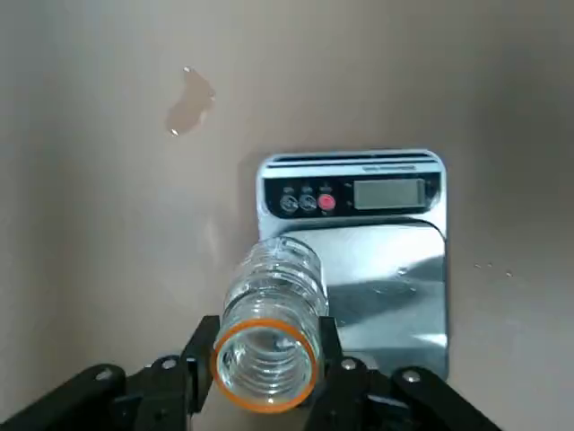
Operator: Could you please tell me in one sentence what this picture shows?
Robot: A black gripper is around a clear container with an orange rim, beside a silver digital scale on a plain surface.
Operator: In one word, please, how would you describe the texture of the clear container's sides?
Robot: Ribbed
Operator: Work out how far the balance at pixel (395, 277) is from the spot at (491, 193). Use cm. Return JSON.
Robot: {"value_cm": 11.2}
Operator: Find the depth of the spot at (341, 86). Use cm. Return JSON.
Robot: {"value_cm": 28.3}
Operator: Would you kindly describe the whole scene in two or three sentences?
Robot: A silver digital scale with a black control panel, a blank display and a few buttons sits on a smooth greyish-beige surface. In front of it, a black two-fingered gripper is around a clear container with an orange rim. A small puddle of liquid and a few droplets are also on the surface.
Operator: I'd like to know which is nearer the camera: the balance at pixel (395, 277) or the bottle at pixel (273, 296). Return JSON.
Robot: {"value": "bottle"}
